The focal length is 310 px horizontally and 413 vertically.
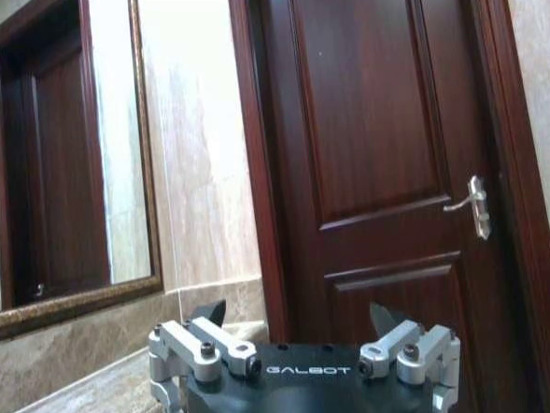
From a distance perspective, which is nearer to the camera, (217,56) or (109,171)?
(217,56)

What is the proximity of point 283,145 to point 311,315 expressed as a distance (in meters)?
0.49

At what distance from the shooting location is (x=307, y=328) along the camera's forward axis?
1107mm

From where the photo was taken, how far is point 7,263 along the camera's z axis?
171.5 centimetres

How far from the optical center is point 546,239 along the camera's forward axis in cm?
75.6

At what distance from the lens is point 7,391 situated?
696mm

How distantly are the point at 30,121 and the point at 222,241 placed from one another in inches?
59.30

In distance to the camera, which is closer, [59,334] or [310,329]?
[59,334]

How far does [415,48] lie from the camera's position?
1.00 meters

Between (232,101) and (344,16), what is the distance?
1.547ft

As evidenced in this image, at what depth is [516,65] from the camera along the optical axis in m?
0.80

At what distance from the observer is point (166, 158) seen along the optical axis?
49.81 inches

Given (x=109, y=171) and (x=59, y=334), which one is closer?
(x=59, y=334)

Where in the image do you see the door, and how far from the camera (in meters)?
(382, 121), 1.035 meters

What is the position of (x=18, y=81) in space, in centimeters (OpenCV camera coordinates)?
(-155.8, -56.7, 188.8)

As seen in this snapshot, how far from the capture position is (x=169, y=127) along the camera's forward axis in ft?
4.16

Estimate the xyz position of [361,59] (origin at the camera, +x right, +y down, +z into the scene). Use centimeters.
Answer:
(30.7, -39.0, 107.0)

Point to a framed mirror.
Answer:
(74, 159)

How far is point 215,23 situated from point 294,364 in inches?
48.68
